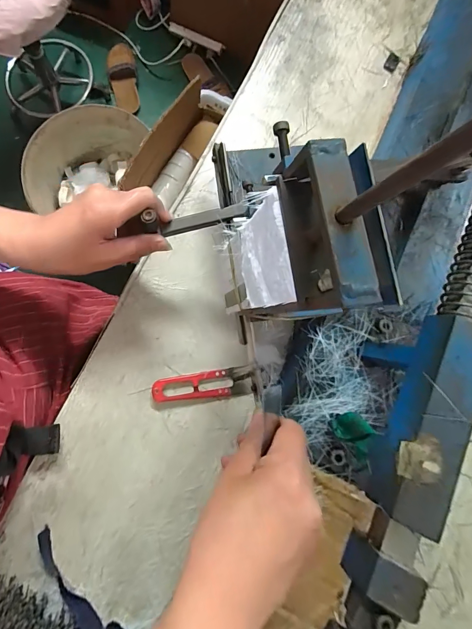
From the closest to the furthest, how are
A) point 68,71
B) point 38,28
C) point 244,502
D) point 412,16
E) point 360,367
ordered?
point 244,502 → point 360,367 → point 412,16 → point 38,28 → point 68,71

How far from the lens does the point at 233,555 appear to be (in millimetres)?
247

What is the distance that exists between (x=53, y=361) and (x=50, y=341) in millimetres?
22

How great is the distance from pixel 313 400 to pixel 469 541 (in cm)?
22.0

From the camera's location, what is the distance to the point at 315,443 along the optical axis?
1.175 feet

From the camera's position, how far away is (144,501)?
37.9 centimetres

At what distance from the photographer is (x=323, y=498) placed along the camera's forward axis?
0.365 m

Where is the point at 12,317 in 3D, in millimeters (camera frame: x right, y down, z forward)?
(-239, 0, 347)

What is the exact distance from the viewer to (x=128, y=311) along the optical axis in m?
0.373

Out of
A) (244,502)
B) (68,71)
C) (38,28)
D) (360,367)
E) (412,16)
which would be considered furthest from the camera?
(68,71)

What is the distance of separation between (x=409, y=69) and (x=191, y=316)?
0.423 m

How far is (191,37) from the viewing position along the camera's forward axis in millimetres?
1005

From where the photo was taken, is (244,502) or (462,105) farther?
(462,105)

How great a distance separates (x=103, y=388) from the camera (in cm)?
36.9

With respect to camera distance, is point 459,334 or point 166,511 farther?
point 166,511

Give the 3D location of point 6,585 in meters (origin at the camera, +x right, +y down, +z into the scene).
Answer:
(-0.209, 0.229, 0.343)

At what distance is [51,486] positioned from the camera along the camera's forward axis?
36.2cm

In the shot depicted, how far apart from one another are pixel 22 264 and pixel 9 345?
0.349 ft

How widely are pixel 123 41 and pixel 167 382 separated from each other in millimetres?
1223

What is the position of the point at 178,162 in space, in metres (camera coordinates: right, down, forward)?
(-0.117, -0.304, 0.632)

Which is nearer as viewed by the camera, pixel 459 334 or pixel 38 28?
pixel 459 334

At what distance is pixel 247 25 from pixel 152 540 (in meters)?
1.263

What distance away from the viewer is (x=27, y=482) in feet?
1.169
